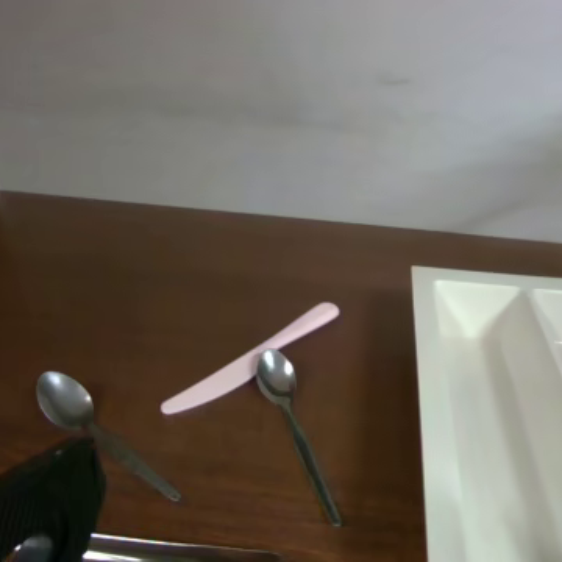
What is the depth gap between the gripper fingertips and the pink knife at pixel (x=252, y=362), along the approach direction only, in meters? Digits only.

0.245

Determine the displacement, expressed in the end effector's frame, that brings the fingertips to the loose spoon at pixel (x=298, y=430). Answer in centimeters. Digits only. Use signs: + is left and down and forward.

+3.0, +15.8, +18.1

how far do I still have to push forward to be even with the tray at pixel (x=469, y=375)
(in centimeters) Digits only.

24.6

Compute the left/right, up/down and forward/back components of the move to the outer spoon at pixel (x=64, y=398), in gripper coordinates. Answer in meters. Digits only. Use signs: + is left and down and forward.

+0.178, +0.135, +0.183

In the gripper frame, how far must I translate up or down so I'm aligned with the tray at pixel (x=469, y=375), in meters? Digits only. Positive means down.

+0.162

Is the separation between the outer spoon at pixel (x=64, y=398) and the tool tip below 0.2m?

no

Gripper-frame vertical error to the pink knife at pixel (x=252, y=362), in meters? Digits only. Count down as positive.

+0.150

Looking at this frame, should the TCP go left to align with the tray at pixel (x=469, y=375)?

no

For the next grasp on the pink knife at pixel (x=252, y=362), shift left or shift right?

left

